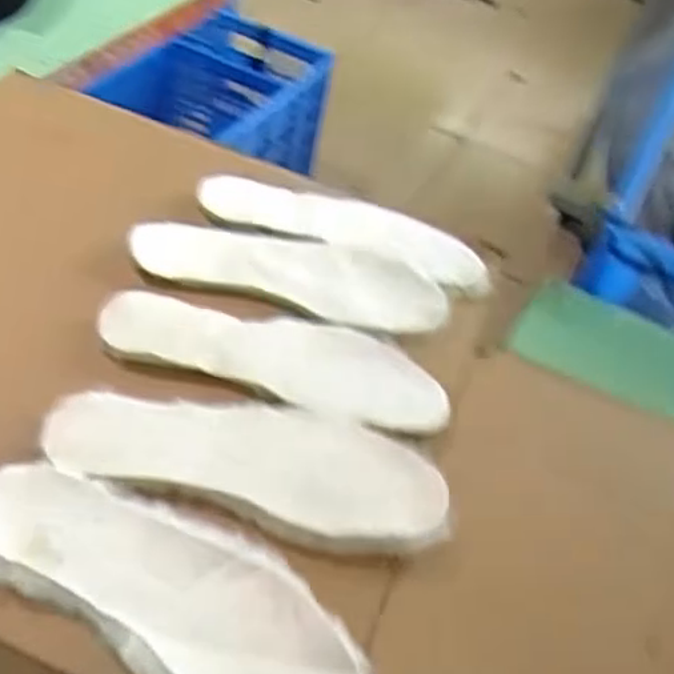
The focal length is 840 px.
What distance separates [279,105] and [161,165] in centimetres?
91.9

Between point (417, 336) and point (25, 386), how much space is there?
32.1 cm

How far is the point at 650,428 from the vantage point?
692mm

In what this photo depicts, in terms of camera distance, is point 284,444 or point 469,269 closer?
point 284,444

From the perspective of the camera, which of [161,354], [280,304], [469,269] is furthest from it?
[469,269]

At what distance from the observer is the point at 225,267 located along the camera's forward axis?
736 mm

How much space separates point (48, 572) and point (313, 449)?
195mm

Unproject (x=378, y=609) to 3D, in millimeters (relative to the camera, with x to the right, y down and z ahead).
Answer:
(26, 175, 558)

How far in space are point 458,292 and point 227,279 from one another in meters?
0.214

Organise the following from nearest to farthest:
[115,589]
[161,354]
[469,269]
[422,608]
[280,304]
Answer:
[115,589]
[422,608]
[161,354]
[280,304]
[469,269]

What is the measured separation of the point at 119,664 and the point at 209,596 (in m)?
0.063

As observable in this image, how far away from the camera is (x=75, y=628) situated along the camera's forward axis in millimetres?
506

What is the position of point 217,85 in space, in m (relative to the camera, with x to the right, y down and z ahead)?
(-0.271, -0.569, 1.850)

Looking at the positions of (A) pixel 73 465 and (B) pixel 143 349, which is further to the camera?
(B) pixel 143 349

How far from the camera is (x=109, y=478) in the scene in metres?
0.564

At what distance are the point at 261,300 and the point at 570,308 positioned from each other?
308mm

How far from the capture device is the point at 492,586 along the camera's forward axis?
0.584m

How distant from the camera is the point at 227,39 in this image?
179.5 cm

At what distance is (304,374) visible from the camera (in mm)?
660

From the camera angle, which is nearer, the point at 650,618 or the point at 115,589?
the point at 115,589

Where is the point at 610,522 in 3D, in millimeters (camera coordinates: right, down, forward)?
(195, 132, 624)

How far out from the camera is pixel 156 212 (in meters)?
0.761

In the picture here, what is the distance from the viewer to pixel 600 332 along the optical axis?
82.7 cm
